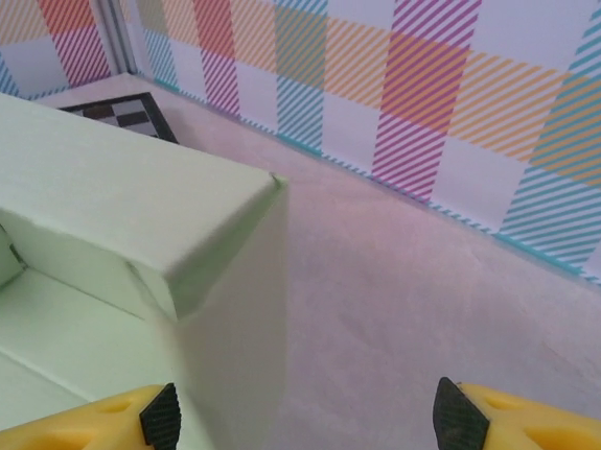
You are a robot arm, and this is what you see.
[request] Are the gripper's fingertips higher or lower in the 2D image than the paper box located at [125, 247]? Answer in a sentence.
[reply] In the 2D image, the gripper's fingertips appear lower than the paper box located at [125, 247].
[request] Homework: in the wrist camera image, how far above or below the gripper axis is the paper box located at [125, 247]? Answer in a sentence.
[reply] You need 4 centimetres up.
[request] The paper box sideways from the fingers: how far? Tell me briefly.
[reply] Maybe 3 centimetres to the left.
